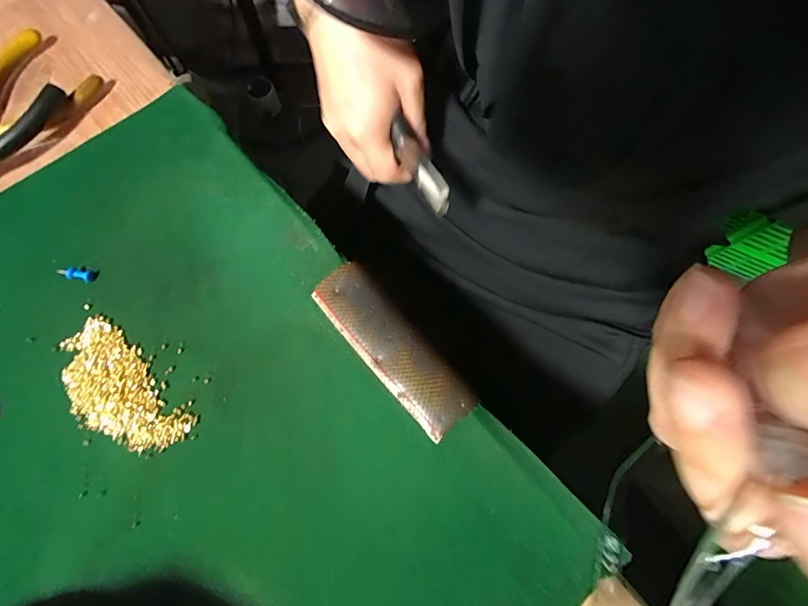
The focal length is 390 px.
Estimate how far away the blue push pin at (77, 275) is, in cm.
24.9
